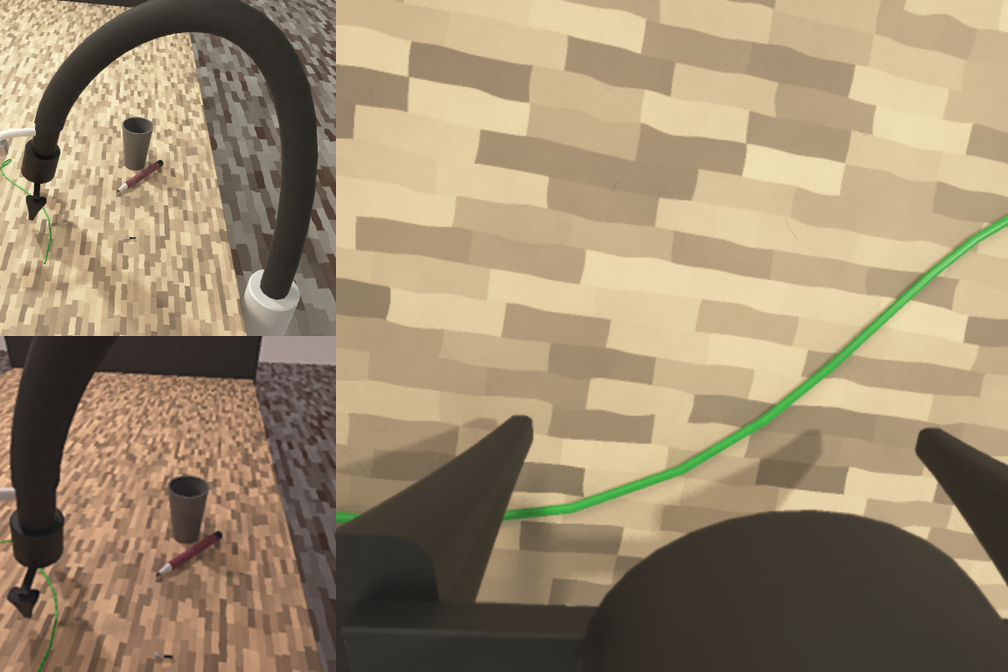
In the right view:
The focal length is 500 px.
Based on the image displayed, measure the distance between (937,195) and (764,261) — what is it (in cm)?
6.2

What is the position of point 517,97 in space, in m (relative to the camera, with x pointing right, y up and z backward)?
(-0.045, 0.069, -0.144)

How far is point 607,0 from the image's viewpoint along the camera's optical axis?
0.144 metres

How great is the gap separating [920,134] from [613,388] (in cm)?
12.8

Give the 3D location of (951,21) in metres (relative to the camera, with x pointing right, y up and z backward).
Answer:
(0.088, 0.099, -0.160)

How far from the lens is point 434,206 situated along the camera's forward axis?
0.473 feet

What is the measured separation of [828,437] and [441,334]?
13.1cm

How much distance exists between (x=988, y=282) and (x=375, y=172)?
0.651 feet

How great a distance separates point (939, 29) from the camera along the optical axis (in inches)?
6.30

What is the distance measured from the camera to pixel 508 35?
0.141 m

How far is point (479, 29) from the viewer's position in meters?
0.140

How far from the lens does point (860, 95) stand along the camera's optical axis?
0.522ft

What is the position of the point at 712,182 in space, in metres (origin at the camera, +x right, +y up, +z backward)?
(0.013, 0.048, -0.156)

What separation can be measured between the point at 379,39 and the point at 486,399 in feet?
0.350

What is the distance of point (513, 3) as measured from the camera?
140mm

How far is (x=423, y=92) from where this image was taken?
0.458 ft

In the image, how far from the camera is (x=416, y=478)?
0.506 ft
